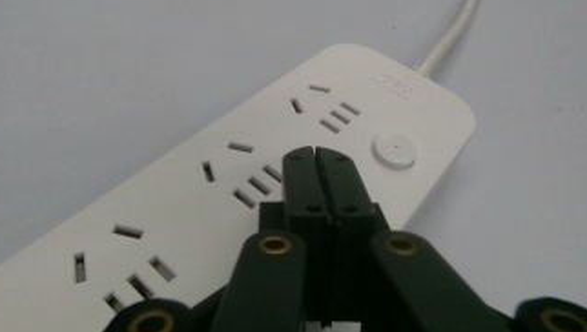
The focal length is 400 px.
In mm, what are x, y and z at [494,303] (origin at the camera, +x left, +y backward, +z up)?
(-66, -133, -45)

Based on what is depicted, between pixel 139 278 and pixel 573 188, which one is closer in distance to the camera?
pixel 139 278

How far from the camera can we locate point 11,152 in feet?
0.475

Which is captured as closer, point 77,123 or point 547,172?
point 77,123

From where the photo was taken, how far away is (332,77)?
0.502 ft

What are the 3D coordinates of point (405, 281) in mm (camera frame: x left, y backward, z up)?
(-18, -65, -19)

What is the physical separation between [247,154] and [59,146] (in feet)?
0.271

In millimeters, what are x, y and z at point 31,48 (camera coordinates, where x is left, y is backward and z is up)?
(128, -184, 58)

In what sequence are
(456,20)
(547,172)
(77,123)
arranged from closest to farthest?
(77,123)
(547,172)
(456,20)

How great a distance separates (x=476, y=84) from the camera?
0.710 feet

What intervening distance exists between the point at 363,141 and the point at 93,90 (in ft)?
0.403

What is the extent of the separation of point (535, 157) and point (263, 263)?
16.7 centimetres

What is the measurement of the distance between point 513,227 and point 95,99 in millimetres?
181

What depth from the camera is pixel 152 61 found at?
0.190 meters

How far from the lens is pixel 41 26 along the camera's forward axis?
0.643 feet

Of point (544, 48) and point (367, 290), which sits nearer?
point (367, 290)

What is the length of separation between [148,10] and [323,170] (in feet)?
0.584

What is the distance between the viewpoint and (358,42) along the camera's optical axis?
0.743ft

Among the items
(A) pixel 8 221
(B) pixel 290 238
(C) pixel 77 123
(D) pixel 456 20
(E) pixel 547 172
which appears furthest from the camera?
(D) pixel 456 20

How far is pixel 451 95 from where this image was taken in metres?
0.156

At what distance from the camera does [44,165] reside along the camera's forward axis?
0.144 meters

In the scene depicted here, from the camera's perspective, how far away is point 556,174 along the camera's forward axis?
18.1 centimetres

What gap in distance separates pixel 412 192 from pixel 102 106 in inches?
5.18
